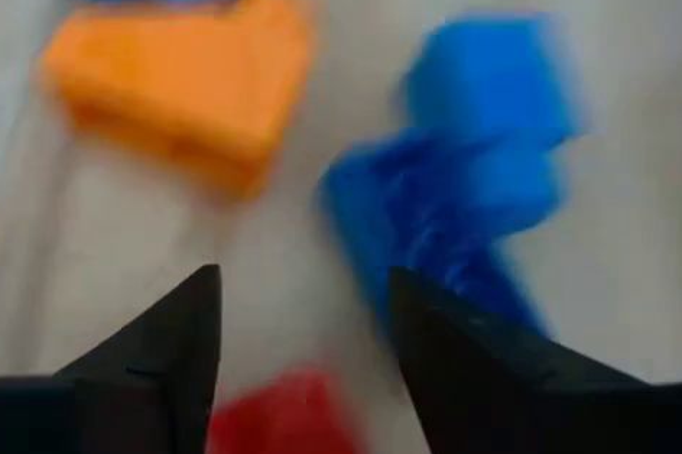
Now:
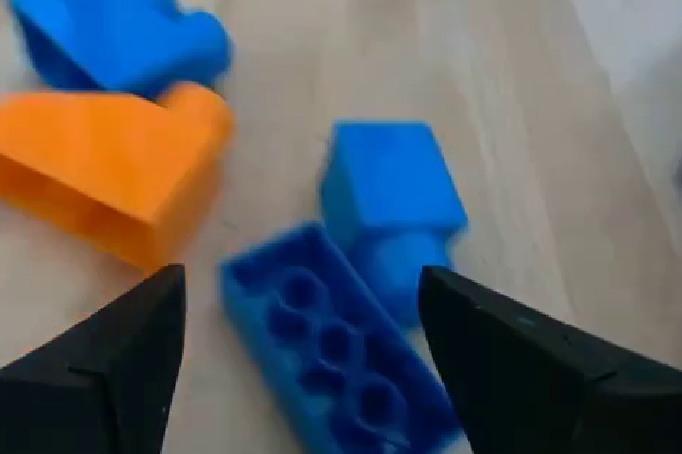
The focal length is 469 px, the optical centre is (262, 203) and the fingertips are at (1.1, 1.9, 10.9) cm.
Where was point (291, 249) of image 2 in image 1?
[388, 160]
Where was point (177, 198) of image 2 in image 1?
[275, 131]
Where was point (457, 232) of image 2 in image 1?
[562, 140]
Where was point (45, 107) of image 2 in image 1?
[120, 36]
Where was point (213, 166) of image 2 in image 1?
[302, 85]
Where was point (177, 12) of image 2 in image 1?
out of view
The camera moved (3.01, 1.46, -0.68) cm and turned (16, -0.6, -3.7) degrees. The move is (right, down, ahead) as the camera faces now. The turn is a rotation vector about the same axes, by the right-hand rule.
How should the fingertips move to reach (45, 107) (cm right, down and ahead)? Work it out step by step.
Same point in image 1: (120, 36)
Lens distortion: small
Corrected for the turn = (120, 36) rotated by (-16, 0.6, 3.7) degrees = (140, 166)
Disparity in x = 140 - 45 = 95 px
Pixels from centre = 140 - 262 = -122 px
Depth = (focal length × move right - pixels from centre × move ahead) / disparity = (469 × 3.01 - (-122) × (-0.68)) / 95 = (1411.69 - 82.96) / 95 = 1328.73 / 95 = 14.0 cm
Right of the camera = (x - centre x) × depth / focal length = (45 - 262) × 14.0 / 469 = -6.5 cm
Down from the camera = (y - centre y) × depth / focal length = (107 - 203) × 14.0 / 469 = -2.9 cm
From the fingertips = (right, down, depth) - fingertips = (-6.5, -2.9, 14.0) - (1.1, 1.9, 10.9) = (-7.6, -4.8, 3.1) cm
Between the fingers? no
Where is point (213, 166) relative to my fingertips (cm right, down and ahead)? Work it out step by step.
Same point in image 1: (302, 85)
Lens distortion: small
Corrected for the turn = (302, 85) rotated by (-16, 0.6, 3.7) degrees = (309, 221)
Disparity in x = 309 - 213 = 96 px
Pixels from centre = 309 - 262 = 47 px
Depth = (focal length × move right - pixels from centre × move ahead) / disparity = (469 × 3.01 - 47 × (-0.68)) / 96 = (1411.69 - (-31.96)) / 96 = 1443.65 / 96 = 15.0 cm
Right of the camera = (x - centre x) × depth / focal length = (213 - 262) × 15.0 / 469 = -1.6 cm
Down from the camera = (y - centre y) × depth / focal length = (166 - 203) × 15.0 / 469 = -1.2 cm
From the fingertips = (right, down, depth) - fingertips = (-1.6, -1.2, 15.0) - (1.1, 1.9, 10.9) = (-2.7, -3.1, 4.1) cm
Between the fingers? no
